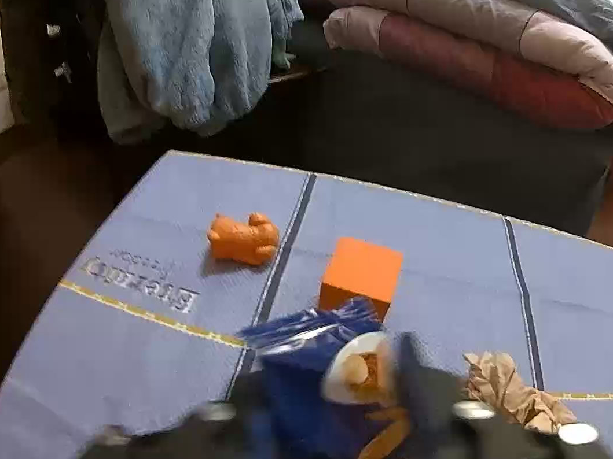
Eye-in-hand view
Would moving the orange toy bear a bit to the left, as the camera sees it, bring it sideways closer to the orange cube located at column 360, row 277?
no
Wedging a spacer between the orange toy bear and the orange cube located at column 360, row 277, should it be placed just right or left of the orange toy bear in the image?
right
